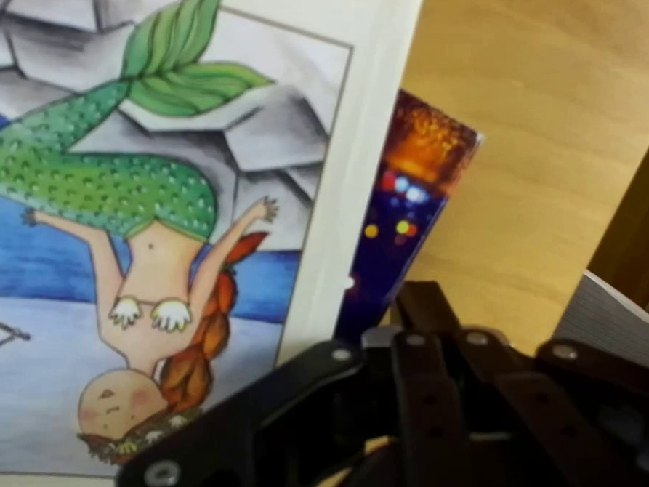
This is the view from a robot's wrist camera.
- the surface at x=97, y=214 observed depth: 0.120 meters
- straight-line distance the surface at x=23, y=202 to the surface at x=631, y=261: 1.171 meters
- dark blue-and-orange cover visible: yes
